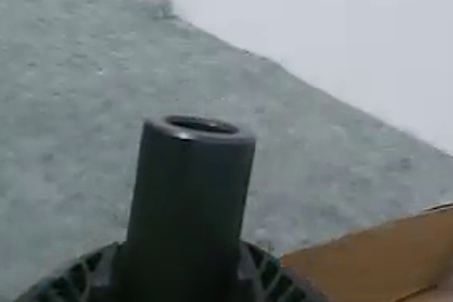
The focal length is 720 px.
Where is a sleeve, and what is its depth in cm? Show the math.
Position in the image: (190, 208)
Edges: (127, 225), (239, 241)
Size in the image = √((239 - 127)² + (241 - 225)²) = 113 px
True size ≈ 1.9 cm
Depth = focal length × true size / size in the image = 720 × 1.9 / 113 = 12.1 cm
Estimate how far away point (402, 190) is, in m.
0.38
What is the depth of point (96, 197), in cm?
28.5
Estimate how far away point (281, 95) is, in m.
0.46
